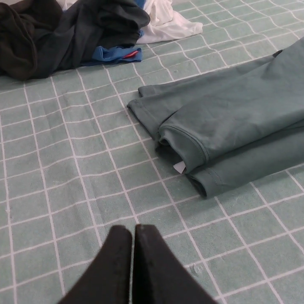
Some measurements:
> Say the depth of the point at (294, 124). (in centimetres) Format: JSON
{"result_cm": 46.3}
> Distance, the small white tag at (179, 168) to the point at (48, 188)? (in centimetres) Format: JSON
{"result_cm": 16.8}
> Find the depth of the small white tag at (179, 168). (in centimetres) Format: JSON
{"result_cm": 45.2}
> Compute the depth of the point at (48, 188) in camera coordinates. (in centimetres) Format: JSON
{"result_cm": 47.5}
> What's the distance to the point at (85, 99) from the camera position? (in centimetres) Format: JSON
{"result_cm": 61.0}
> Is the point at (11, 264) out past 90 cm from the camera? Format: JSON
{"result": false}
